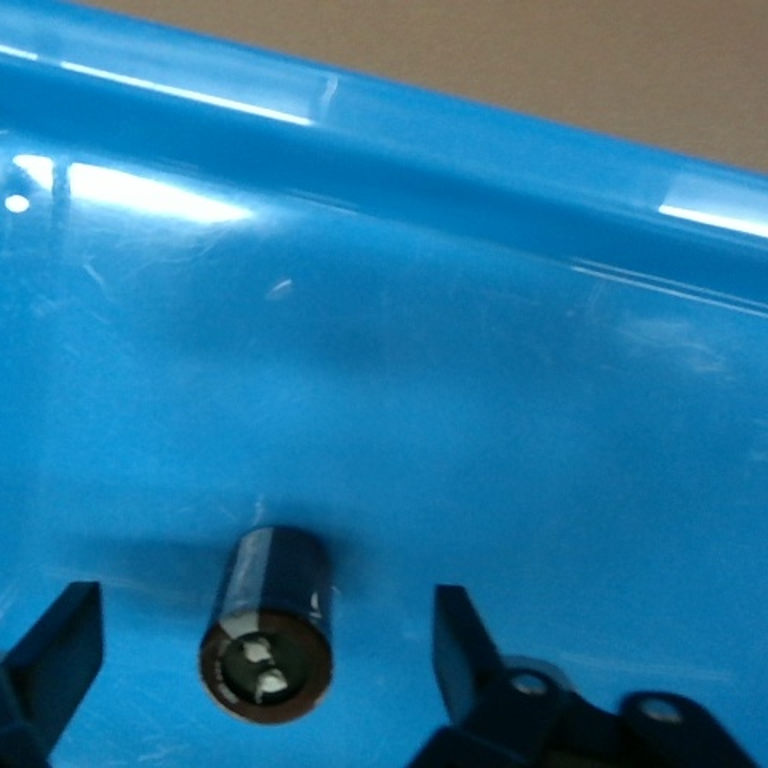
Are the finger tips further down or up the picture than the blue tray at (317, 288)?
Down
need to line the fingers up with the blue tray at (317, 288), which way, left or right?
Right
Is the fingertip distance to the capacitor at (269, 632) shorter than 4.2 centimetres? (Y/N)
Y
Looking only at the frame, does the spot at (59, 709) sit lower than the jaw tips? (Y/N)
Y
